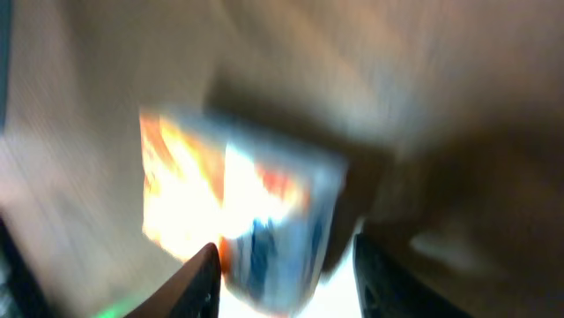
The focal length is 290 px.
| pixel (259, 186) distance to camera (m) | 0.083 |
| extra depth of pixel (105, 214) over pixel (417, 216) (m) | 0.114 |
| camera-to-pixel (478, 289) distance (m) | 0.078 |
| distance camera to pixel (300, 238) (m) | 0.083 |
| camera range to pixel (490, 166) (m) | 0.071 |
